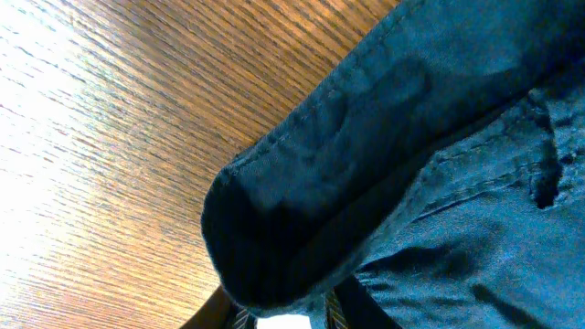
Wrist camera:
| the garment at column 400, row 202 left/right of gripper | Right |
| the garment at column 400, row 202 camera range | 8.5 centimeters |
| the garment at column 400, row 202 offset above or below gripper aim (wrist camera) | 2.5 centimeters up |
